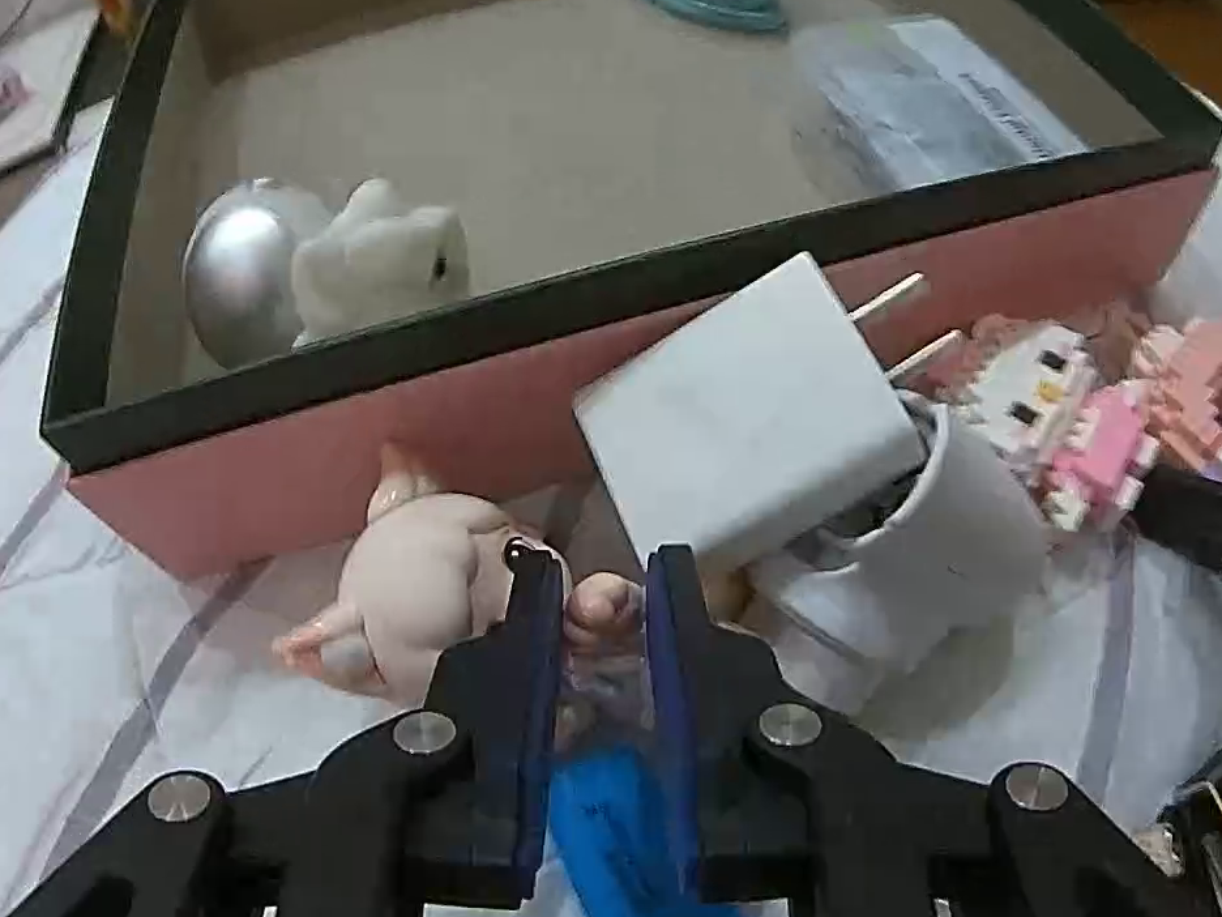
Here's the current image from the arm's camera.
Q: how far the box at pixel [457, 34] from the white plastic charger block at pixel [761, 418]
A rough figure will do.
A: 9 inches
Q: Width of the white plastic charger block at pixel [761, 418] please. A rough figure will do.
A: 2 inches
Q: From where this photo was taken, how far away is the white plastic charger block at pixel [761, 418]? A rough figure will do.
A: 5 inches
